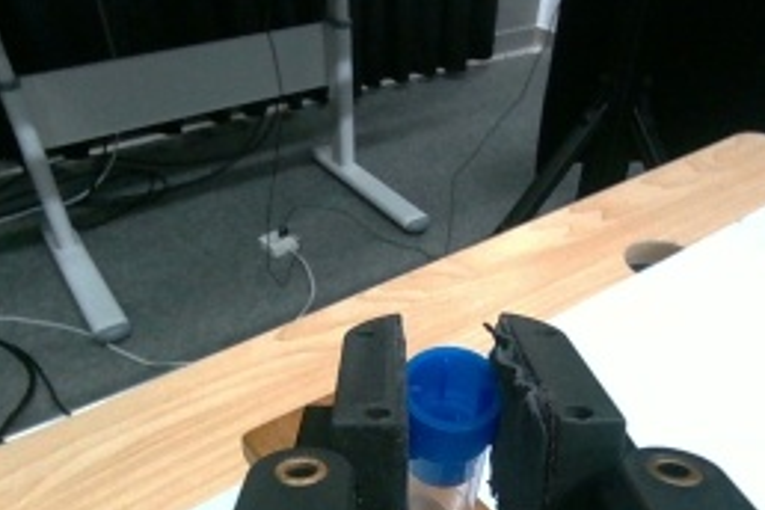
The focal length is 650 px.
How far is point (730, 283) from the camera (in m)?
0.353
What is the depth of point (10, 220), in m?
1.613
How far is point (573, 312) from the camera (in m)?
0.333
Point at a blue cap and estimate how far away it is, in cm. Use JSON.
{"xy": [452, 381], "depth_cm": 9.4}
